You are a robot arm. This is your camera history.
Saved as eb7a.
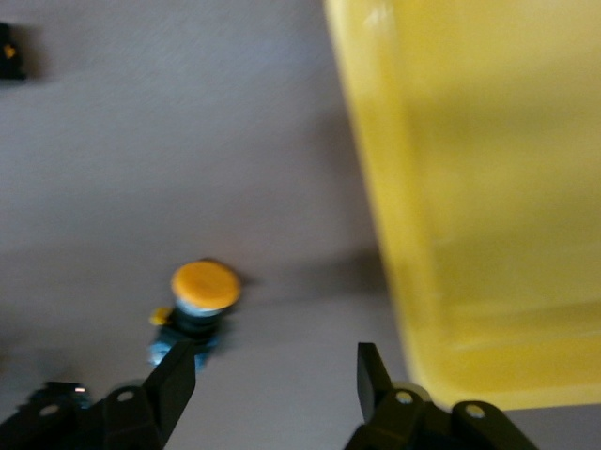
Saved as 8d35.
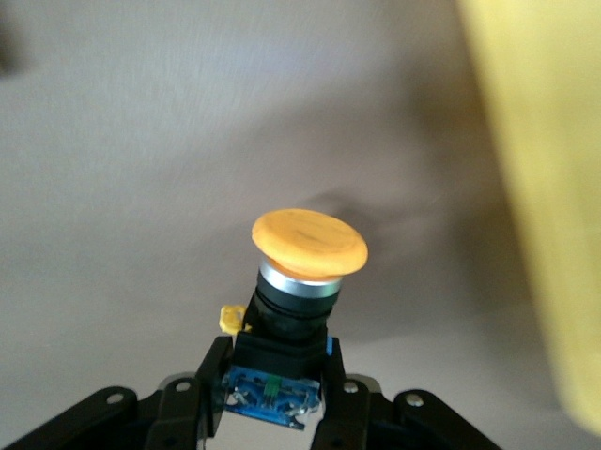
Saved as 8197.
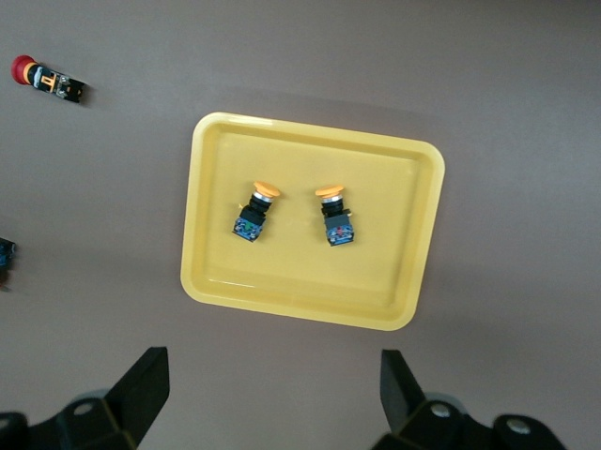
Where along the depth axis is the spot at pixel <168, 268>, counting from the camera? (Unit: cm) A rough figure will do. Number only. 54
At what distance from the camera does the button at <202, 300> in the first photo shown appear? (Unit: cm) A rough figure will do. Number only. 22
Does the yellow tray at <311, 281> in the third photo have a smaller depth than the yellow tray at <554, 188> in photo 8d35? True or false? false
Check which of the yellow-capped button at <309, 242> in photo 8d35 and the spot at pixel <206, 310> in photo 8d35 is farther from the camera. spot at pixel <206, 310> in photo 8d35
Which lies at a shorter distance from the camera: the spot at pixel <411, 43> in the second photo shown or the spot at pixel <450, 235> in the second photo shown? spot at pixel <411, 43> in the second photo shown
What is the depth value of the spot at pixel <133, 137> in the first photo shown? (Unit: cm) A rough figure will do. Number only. 21
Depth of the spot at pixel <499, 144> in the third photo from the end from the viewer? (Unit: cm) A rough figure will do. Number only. 18
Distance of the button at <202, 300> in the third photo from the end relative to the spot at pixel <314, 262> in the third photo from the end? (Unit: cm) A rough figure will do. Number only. 7
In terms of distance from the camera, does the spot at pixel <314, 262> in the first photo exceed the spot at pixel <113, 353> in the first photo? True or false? false
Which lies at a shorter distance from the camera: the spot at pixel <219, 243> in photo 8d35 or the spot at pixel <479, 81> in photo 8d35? spot at pixel <479, 81> in photo 8d35
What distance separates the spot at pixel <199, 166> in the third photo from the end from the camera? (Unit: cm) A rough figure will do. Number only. 21
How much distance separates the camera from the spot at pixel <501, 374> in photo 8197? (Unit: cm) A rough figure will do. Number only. 54
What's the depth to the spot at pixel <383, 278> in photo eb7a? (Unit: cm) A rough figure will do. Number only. 22
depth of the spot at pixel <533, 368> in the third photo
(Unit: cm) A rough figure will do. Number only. 54
